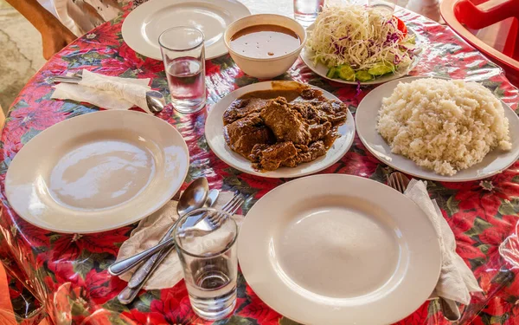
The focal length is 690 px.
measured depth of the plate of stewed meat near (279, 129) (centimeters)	102.5
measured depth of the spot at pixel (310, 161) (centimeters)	100.7
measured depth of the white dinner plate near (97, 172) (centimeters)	99.9
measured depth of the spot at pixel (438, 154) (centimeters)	100.6
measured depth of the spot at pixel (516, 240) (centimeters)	91.8
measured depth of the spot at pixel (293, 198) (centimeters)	94.0
